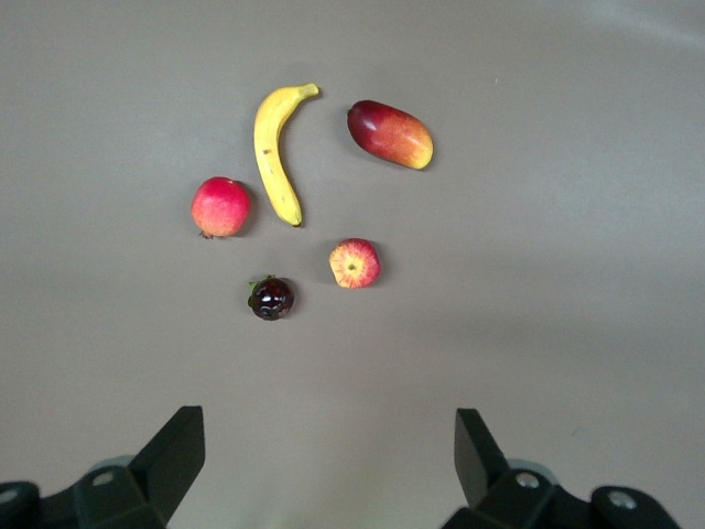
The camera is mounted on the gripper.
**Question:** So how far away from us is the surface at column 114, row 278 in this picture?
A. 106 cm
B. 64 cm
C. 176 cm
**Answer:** B. 64 cm

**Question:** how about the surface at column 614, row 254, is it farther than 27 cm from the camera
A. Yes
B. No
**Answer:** A. Yes

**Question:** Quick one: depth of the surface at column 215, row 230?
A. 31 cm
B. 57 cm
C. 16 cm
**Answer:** B. 57 cm

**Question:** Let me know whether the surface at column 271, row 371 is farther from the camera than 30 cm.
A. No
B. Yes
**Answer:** B. Yes

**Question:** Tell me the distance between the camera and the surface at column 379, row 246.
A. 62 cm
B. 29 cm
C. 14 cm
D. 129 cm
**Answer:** A. 62 cm

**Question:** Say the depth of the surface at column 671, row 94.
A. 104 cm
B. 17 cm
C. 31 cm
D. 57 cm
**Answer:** D. 57 cm

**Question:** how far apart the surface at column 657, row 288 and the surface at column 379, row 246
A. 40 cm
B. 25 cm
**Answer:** A. 40 cm

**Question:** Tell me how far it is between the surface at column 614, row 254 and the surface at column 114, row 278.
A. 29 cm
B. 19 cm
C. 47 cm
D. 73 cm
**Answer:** D. 73 cm

